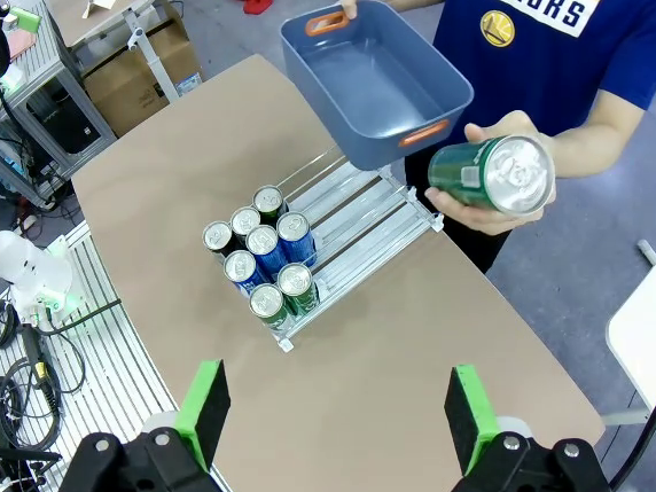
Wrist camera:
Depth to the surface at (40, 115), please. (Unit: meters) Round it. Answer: 1.88 m
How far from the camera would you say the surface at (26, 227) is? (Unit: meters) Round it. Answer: 1.87 m
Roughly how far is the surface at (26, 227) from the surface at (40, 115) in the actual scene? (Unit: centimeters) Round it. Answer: 65 cm
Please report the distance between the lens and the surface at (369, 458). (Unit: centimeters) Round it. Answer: 62 cm
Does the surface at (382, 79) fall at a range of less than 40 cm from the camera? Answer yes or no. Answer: no
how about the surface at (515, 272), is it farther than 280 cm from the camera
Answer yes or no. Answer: no
